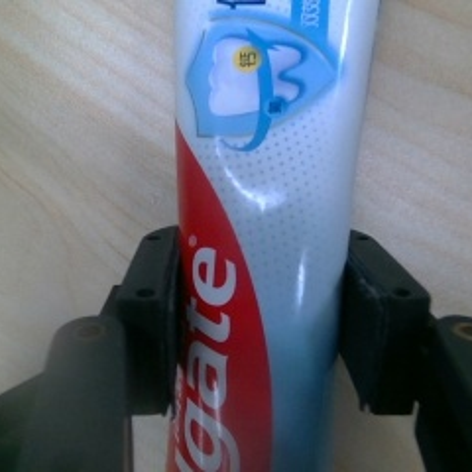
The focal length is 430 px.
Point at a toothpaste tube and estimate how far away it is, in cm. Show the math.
Position in the image: (272, 54)
Edge pixels: (181, 234), (347, 237)
Apparent size = sqrt((347 - 181)**2 + (237 - 234)**2) = 166 px
True size ~ 3.0 cm
Distance = focal length * true size / apparent size = 430 * 3.0 / 166 = 7.8 cm
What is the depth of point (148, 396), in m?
0.07
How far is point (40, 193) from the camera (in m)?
0.12
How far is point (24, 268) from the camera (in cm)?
12.2
